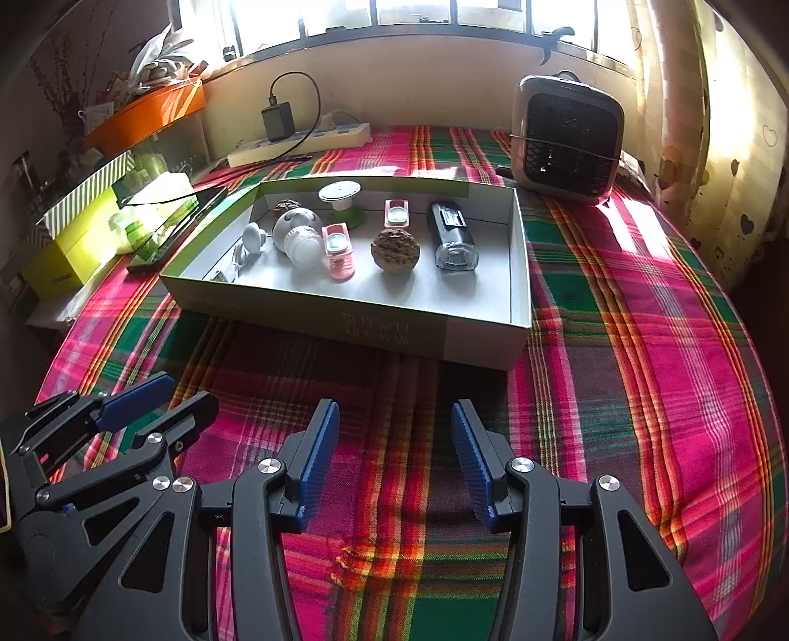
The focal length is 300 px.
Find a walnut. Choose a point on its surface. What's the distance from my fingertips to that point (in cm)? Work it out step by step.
Where the fingertips would meet: pixel (394, 414), depth ≈ 12.9 cm
Walnut: pixel (395, 250), depth ≈ 18.3 cm
Ahead = object depth - fingertip depth = 18.3 - 12.9 = 5.4 cm
Right of the fingertips ≈ 0.1 cm
Down from the fingertips ≈ -8.6 cm
Total distance = sqrt(ahead^2 + right^2 + down^2) = sqrt(5.4^2 + 0.1^2 + (-8.6)^2) = 10.2 cm
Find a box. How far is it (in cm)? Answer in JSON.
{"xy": [461, 317], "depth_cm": 12.6}
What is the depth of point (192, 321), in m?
0.192
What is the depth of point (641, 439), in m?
0.114
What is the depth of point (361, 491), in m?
0.118
